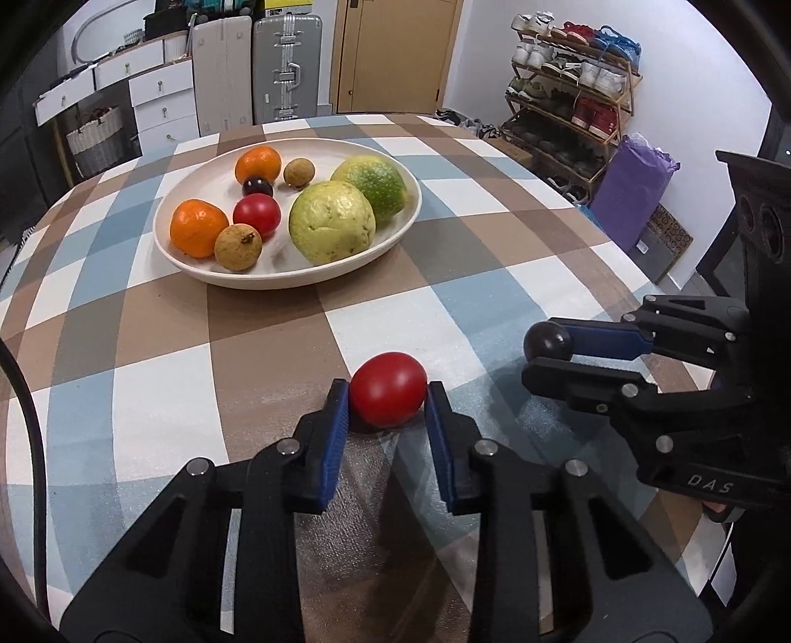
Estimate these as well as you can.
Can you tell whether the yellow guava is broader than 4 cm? Yep
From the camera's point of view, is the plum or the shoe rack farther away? The more distant is the shoe rack.
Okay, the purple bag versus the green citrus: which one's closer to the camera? The green citrus sits closer.
